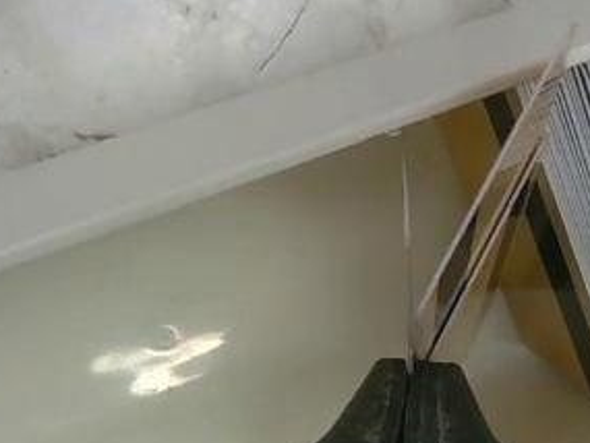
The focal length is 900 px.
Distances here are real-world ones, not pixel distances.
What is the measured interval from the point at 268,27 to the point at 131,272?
0.216ft

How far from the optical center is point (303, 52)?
0.220m

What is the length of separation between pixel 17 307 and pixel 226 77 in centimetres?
7.1

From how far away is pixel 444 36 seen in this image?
8.44 inches

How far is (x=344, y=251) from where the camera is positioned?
23.0cm

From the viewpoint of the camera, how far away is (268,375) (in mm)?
235

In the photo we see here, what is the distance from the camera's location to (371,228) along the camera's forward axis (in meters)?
0.230

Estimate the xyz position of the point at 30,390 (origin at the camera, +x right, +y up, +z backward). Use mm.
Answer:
(-61, -40, -225)

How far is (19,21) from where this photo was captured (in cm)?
20.6

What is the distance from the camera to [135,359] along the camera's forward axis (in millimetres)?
227

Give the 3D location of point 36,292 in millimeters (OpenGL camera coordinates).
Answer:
(-58, -17, -219)

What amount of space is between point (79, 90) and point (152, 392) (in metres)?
0.075

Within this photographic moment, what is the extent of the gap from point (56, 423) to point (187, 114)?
8.1 centimetres

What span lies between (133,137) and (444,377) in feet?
0.351

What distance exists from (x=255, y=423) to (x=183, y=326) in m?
0.034

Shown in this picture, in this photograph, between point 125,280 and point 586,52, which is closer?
point 586,52

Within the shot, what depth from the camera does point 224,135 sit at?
0.574 ft

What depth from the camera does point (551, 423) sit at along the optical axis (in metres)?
0.204

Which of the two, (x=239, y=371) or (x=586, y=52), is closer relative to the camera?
(x=586, y=52)

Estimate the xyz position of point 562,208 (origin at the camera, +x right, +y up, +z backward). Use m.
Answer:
(0.054, 0.003, -0.177)
